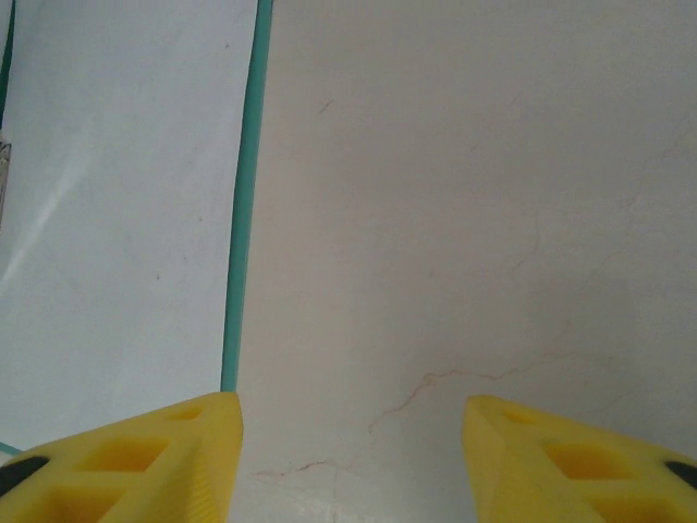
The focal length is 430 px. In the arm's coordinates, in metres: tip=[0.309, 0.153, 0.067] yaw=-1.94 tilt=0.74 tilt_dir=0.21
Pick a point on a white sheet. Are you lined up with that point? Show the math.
White sheet: pixel (124, 111)
Where the gripper would land if it went straight down: (423, 383)
Offset right in the picture ≈ -0.163 m
Offset up in the picture ≈ 0.131 m
Picture right, in the arm's axes = (cos(yaw), sin(yaw)) = (cos(-1.94), sin(-1.94)) = (-0.361, -0.933)
Picture up, in the arm's axes = (-sin(yaw), cos(yaw)) = (0.933, -0.361)
Move = offset right * picture right + offset up * picture up = -0.163 * (-0.361, -0.933) + 0.131 * (0.933, -0.361) = (0.181, 0.105) m
Target = tip + move = (0.309, 0.153) + (0.181, 0.105) = (0.490, 0.258) m
Distance to move = sqrt(0.181^2 + 0.105^2) = 0.209 m
Lined up (within 0.02 m)? 0.209 >= 0.02, so no
